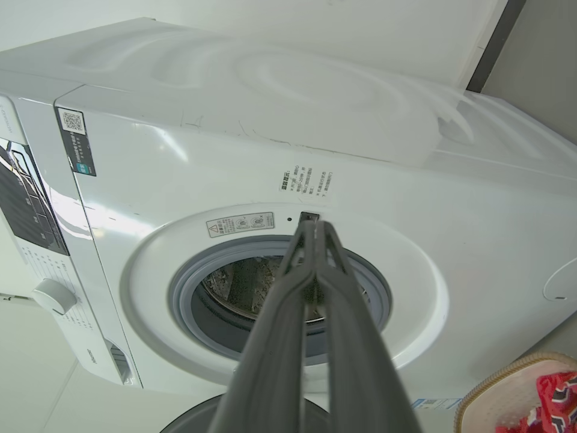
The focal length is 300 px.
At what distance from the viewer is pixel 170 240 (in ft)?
1.224

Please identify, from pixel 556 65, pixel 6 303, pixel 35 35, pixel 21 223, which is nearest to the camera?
pixel 21 223

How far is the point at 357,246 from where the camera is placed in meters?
0.370

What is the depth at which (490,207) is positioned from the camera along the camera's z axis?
30.0 centimetres

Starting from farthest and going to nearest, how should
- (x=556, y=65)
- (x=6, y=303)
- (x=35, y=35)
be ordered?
1. (x=6, y=303)
2. (x=35, y=35)
3. (x=556, y=65)

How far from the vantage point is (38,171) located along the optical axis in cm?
30.6

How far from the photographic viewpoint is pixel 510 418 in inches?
18.25

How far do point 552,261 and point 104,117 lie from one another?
1.710ft

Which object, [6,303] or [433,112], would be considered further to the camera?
[6,303]

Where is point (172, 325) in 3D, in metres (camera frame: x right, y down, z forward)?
(-0.188, 0.176, 0.498)

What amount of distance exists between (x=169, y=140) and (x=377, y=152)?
7.69 inches

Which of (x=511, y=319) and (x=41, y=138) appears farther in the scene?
(x=511, y=319)

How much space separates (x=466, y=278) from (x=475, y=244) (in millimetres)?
62

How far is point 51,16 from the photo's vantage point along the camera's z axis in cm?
72.3

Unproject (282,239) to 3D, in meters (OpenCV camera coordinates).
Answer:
(-0.007, 0.028, 0.371)

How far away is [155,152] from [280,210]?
13.6 cm

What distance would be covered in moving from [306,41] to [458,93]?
38.8cm

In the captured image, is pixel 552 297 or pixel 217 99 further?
pixel 552 297

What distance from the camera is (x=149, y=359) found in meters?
0.541

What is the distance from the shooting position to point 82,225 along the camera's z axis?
347mm

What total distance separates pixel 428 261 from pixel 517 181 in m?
0.138

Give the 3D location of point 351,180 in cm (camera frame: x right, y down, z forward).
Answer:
(6.2, -3.6, 28.7)

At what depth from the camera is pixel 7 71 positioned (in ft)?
0.951
